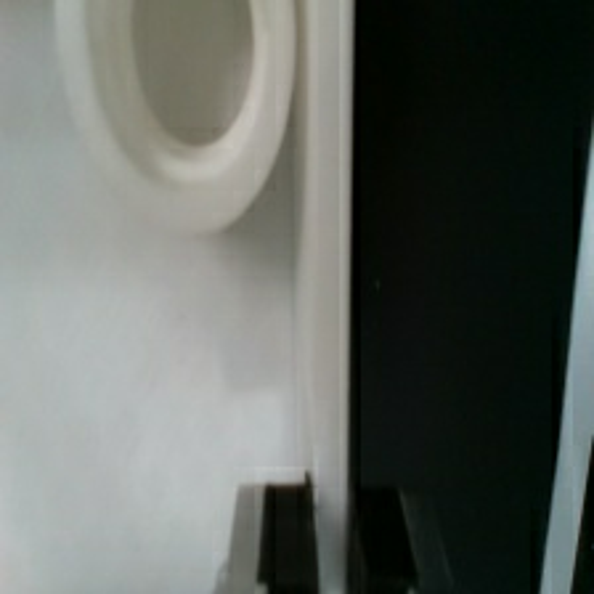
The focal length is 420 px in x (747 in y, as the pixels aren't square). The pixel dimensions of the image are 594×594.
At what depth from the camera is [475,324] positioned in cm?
11.4

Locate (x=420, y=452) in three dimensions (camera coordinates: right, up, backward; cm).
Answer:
(3.4, -2.5, -11.8)

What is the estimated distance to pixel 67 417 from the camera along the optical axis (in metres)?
0.110

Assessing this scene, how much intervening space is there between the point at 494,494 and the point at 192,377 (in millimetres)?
90

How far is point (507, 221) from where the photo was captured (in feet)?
0.359

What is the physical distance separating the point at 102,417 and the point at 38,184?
36 mm

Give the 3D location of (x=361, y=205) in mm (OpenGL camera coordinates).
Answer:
(15, 12, -103)

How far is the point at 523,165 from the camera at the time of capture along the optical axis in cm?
10.7

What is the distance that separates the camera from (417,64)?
9.9 centimetres

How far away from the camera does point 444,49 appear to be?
0.324 feet

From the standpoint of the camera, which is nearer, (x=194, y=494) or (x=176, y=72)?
(x=176, y=72)

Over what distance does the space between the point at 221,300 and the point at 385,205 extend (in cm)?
4.4

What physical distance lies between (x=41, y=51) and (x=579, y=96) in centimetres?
13.0

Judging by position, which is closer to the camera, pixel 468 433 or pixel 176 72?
pixel 176 72

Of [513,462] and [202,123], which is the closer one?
[202,123]

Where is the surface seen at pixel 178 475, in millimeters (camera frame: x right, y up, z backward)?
(-34, -29, -116)

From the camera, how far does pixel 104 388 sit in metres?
0.109

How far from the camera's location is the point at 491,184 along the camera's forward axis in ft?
0.351

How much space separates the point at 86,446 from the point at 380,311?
0.080 meters

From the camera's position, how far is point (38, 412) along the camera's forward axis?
10.8 cm
